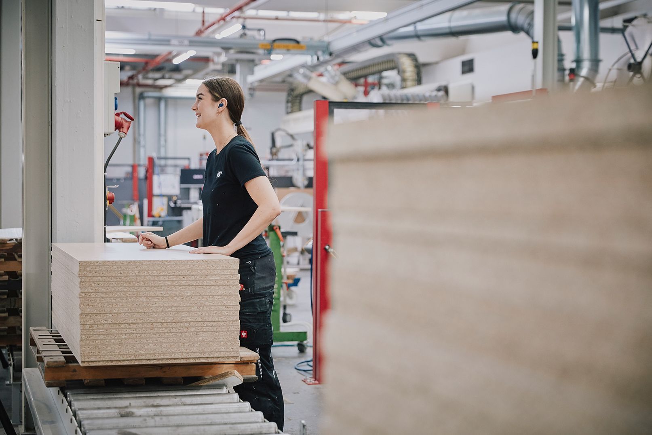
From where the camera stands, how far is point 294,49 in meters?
9.64

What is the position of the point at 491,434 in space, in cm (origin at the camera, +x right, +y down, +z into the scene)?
(15, 20, 60)

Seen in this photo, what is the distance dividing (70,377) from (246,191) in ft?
2.76

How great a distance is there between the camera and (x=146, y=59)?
13.6 metres

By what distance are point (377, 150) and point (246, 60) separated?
10.9 m

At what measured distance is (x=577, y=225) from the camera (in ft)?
1.77

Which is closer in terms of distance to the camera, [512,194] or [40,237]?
[512,194]

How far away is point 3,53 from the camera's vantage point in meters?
5.67

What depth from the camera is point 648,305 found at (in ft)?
1.66

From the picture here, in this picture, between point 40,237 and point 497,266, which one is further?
point 40,237

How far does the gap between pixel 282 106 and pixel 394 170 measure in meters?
17.6

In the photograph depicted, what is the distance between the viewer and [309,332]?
5.53 meters

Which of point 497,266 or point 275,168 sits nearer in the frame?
point 497,266

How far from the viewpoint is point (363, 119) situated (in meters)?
0.76

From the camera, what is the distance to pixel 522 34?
9922 mm

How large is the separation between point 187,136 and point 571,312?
17883 mm

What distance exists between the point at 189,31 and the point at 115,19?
1.36 metres

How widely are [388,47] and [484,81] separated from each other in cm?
234

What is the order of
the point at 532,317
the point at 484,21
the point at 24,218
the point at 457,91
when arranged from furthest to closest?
the point at 457,91 > the point at 484,21 > the point at 24,218 > the point at 532,317

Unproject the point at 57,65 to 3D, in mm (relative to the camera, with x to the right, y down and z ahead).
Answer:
(-1216, -687, 2924)

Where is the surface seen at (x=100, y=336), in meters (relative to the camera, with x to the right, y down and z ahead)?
(-0.65, 0.34, 1.87)

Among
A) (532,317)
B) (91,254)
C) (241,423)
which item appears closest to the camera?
(532,317)

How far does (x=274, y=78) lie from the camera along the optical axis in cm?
1448
